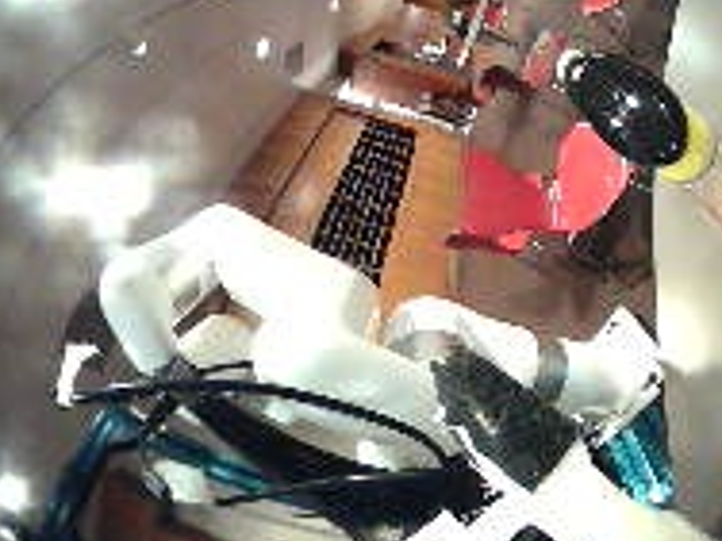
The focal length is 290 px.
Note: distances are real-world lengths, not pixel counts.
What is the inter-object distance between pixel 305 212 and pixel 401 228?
1.14m

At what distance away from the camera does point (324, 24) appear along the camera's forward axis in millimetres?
3549

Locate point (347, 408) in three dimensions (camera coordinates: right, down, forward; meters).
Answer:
(-0.007, 0.057, 0.116)

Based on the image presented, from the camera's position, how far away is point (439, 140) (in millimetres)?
4204

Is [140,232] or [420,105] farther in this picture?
[420,105]

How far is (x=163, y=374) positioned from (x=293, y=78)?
14.838ft

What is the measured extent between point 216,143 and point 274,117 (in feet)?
3.84

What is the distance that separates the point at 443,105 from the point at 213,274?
5.03 meters

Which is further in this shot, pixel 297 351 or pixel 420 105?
pixel 420 105

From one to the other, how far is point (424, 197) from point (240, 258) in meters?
3.63

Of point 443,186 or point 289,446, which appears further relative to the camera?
point 443,186

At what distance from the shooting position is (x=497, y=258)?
2.29 metres

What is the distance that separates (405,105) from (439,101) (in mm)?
587

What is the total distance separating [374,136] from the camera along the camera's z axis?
411.1cm

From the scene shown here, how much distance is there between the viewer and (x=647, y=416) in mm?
237

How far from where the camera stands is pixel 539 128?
1978 mm

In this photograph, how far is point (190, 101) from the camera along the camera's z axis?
2282mm

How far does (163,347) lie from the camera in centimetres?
24.6

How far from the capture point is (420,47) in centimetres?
459.7

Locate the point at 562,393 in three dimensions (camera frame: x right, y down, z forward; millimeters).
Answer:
(229, 150, 280)

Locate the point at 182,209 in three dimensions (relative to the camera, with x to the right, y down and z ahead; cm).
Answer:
(-190.2, -61.3, 285.7)

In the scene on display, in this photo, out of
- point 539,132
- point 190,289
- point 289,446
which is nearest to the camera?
point 289,446

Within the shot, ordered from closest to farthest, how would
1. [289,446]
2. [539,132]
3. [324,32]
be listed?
1. [289,446]
2. [539,132]
3. [324,32]
